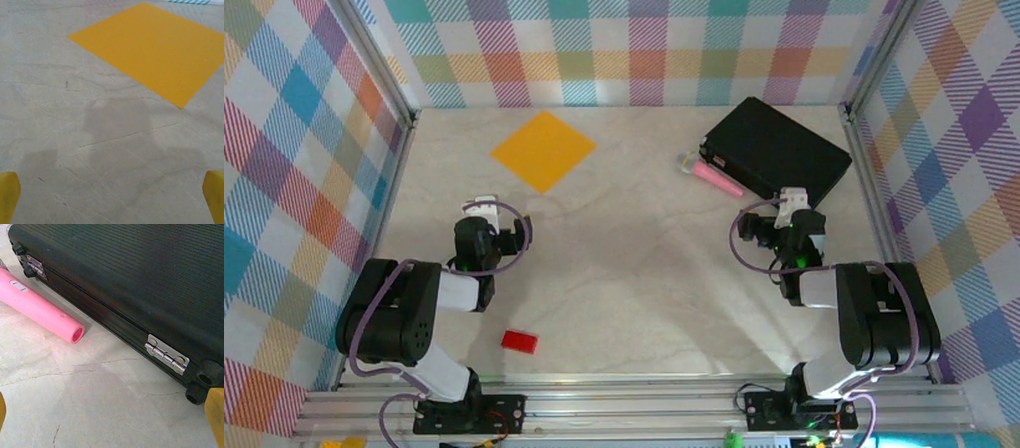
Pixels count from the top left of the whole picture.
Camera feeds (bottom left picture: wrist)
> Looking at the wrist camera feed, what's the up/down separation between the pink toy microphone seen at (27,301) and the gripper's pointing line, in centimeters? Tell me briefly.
Estimate: 0.3 cm up.
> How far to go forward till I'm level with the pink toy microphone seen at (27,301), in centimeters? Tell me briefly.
12.7 cm along the approach axis.
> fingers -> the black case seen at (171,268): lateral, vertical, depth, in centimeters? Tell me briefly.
Move 5.0 cm to the right, 4.4 cm up and 8.5 cm forward.
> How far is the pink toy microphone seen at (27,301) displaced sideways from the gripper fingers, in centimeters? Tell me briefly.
Probably 7.8 cm to the left.
